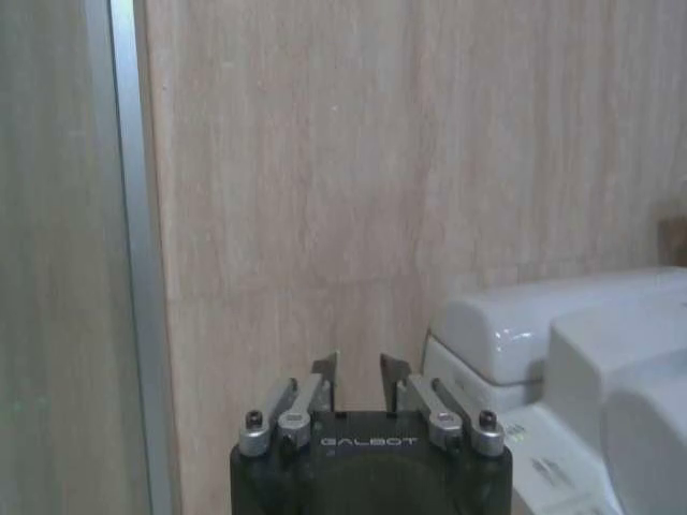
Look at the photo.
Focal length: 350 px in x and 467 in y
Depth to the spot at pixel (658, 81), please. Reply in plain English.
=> The spot at pixel (658, 81) sits 671 mm from the camera.
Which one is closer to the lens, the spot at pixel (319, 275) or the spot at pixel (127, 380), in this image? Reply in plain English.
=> Of the spot at pixel (319, 275) and the spot at pixel (127, 380), nearest the camera position is the spot at pixel (127, 380).
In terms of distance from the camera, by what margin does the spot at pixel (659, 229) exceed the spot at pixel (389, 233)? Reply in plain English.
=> The offset in depth of the spot at pixel (659, 229) relative to the spot at pixel (389, 233) is 199 mm.
